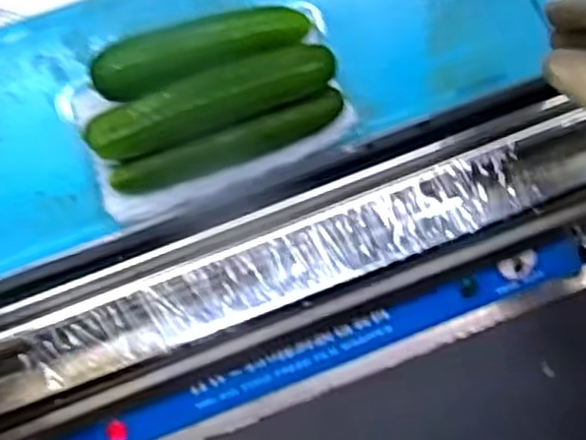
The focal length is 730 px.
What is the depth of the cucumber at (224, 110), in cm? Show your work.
Edges: (90, 147), (334, 56)
Real size: about 14.7 cm
Size in pixels = sqrt((334 - 90)^2 + (147 - 56)^2) = 260 px
Depth = focal length * real size / size in pixels = 730 * 14.7 / 260 = 41.3 cm
